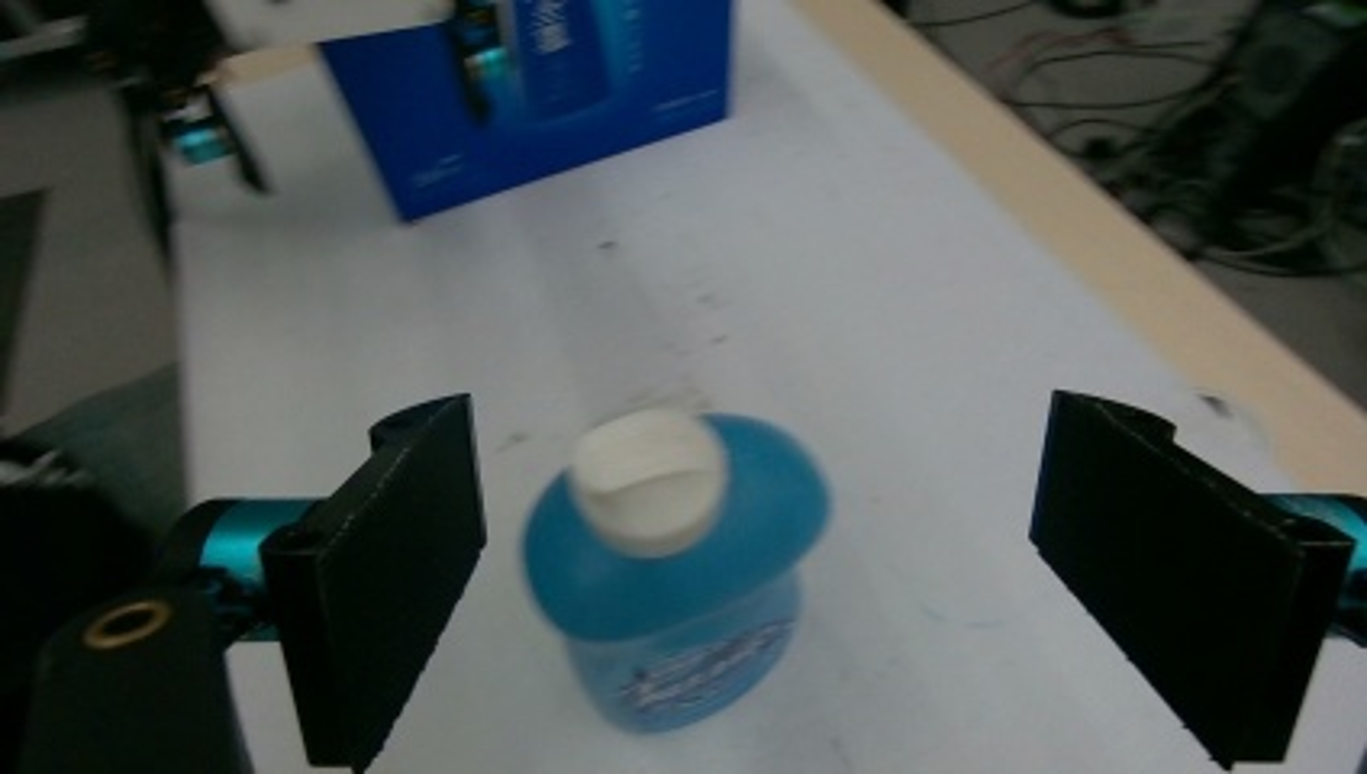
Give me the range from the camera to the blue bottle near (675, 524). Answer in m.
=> Approximately 0.140 metres.
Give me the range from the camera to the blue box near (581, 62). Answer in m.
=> Approximately 0.427 metres.
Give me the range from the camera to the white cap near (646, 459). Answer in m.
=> Approximately 0.135 metres.
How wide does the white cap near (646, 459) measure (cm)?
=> I'd say 3.0 centimetres.
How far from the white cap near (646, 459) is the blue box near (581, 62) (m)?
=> Approximately 0.365 metres.
